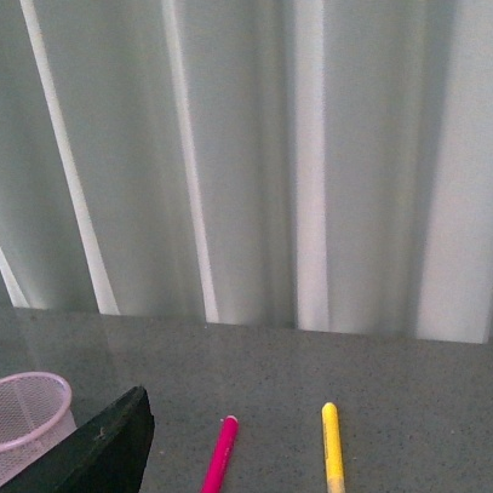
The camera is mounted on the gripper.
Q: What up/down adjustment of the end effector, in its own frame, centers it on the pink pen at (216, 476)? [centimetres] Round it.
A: 29 down
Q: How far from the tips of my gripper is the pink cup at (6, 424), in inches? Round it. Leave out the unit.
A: 16
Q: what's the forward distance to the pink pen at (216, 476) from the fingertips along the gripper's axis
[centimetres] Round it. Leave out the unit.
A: 22
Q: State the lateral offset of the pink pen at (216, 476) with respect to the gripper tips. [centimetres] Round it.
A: 9 left
